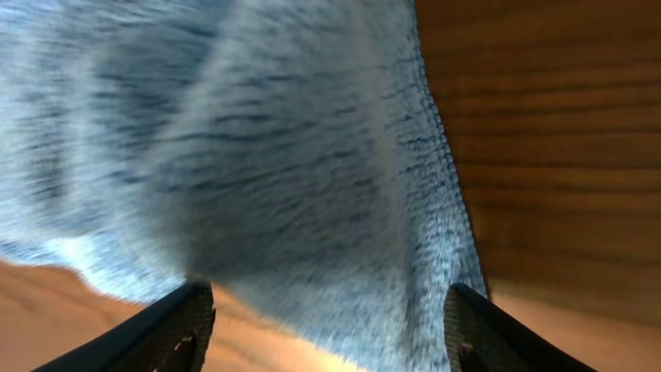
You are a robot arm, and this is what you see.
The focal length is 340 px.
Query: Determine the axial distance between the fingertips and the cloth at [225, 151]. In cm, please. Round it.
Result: 5 centimeters
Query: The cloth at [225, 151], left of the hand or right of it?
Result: left
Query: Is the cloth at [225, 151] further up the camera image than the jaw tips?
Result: yes
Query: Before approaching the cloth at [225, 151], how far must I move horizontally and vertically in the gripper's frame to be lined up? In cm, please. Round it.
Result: left: 4 centimeters; up: 3 centimeters
